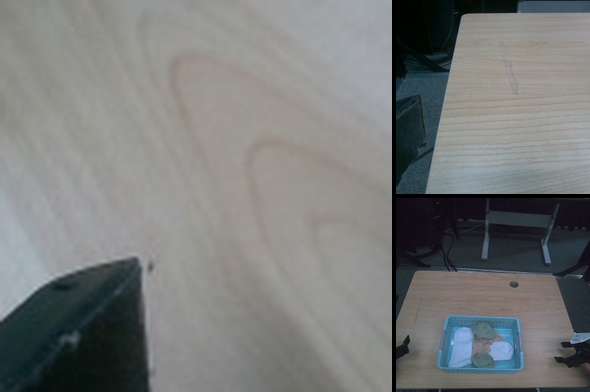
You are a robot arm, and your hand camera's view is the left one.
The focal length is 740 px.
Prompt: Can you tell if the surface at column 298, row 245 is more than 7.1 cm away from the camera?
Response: Yes

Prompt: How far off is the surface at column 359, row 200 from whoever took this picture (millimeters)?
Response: 135 mm

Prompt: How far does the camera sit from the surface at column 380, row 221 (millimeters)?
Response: 131 mm

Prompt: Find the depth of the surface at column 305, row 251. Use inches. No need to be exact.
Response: 5 in

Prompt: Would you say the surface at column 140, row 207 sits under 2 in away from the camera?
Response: No

